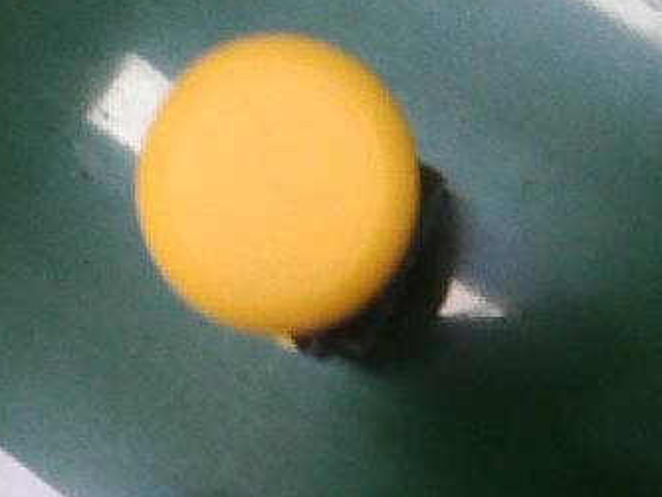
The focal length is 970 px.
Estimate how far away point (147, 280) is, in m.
0.201
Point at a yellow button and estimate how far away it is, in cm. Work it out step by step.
Position in the image: (278, 165)
Edges: (278, 36), (278, 333)
Apparent size = 333 - 36 = 297 px
Actual size ~ 3.7 cm
Distance from the camera = focal length * actual size / apparent size = 970 * 3.7 / 297 = 12.1 cm
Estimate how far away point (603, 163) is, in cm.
18.4
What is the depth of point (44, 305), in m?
0.205
